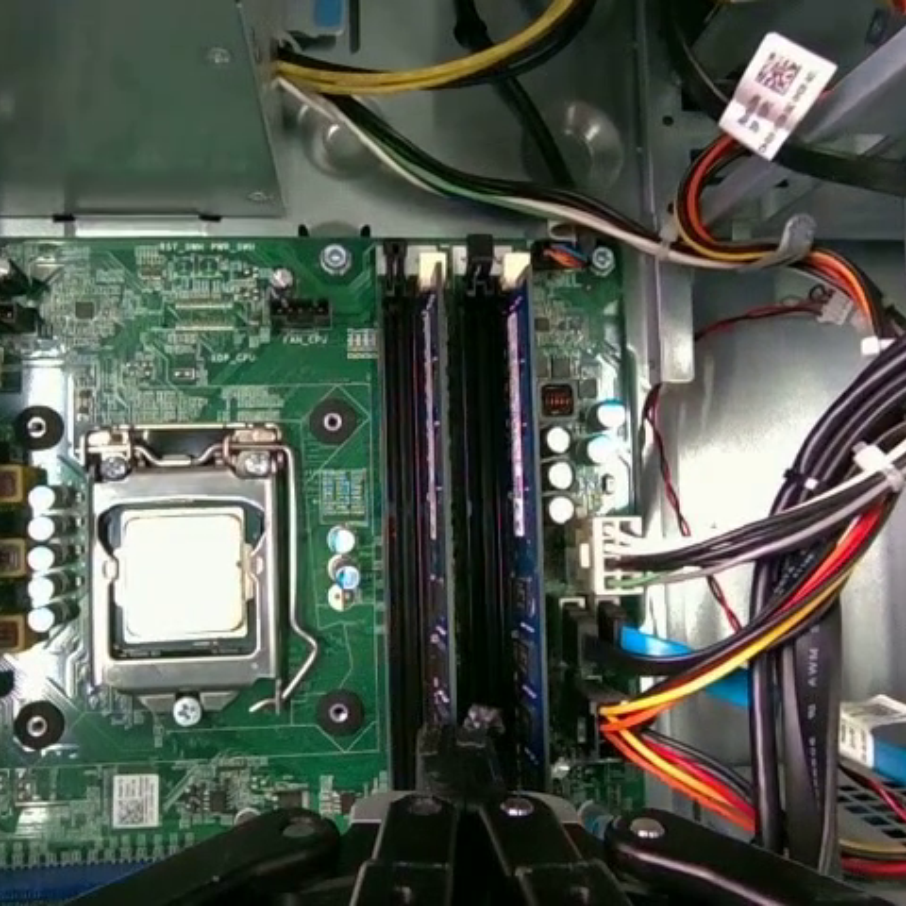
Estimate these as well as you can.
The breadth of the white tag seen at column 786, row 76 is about 1.3cm.
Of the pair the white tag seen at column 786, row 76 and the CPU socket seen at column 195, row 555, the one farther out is the CPU socket.
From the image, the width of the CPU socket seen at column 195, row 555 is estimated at 5.0cm.
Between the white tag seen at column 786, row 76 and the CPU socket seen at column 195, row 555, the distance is 16.0cm.
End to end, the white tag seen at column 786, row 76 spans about 2.1cm.
